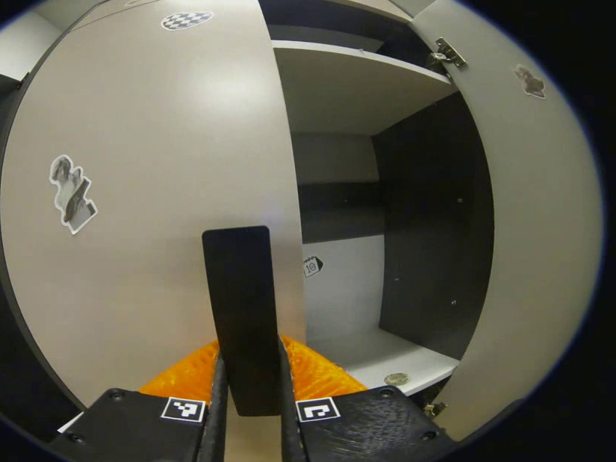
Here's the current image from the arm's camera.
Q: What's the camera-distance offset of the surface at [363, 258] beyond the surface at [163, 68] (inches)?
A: 14.7
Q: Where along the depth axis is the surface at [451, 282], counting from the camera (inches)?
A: 11.6
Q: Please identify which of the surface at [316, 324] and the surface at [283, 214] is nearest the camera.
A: surface at [283, 214]
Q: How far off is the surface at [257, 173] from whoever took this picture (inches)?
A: 5.2
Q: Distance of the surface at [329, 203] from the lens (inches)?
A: 17.7
